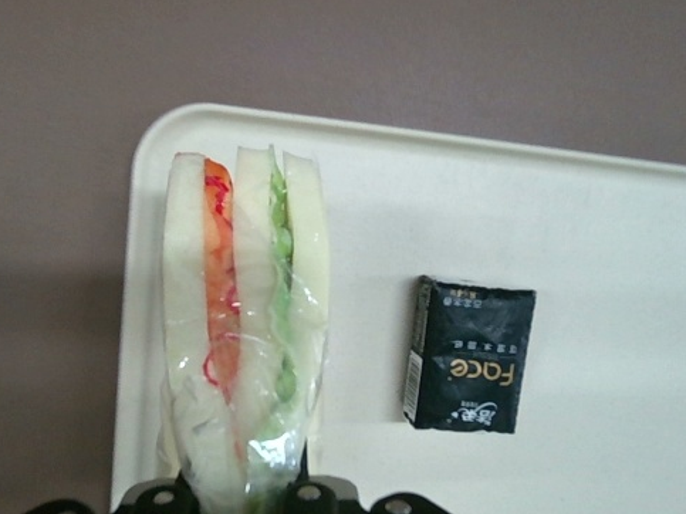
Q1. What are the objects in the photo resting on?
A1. A cream-white tray

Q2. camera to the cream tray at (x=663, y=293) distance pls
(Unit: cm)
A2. 31.5 cm

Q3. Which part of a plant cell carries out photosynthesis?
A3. The chloroplast

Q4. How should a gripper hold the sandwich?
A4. Grip it gently so the soft bread and filling don't get squashed.

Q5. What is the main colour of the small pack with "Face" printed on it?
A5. Black

